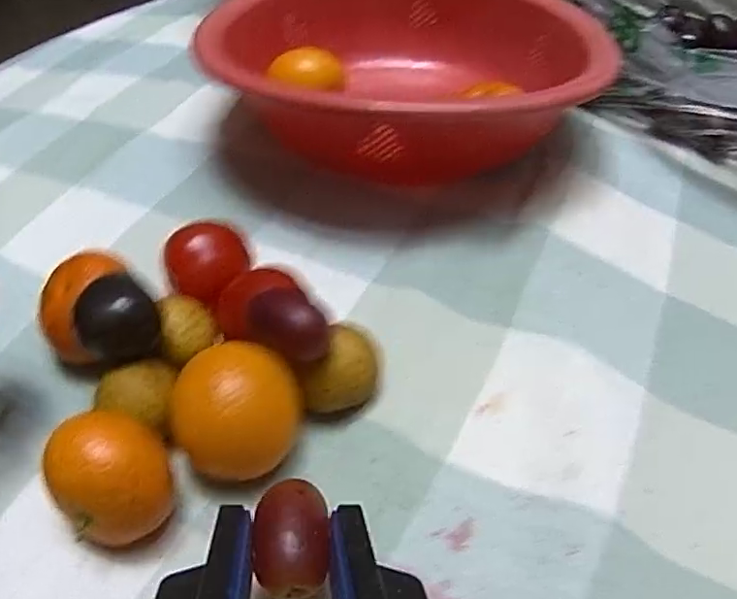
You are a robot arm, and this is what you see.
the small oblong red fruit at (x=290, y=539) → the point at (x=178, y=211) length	17.7 centimeters
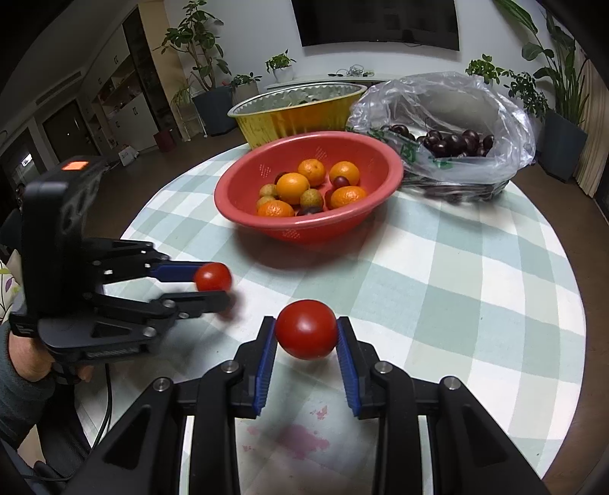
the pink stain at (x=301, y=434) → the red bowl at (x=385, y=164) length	24.8 centimeters
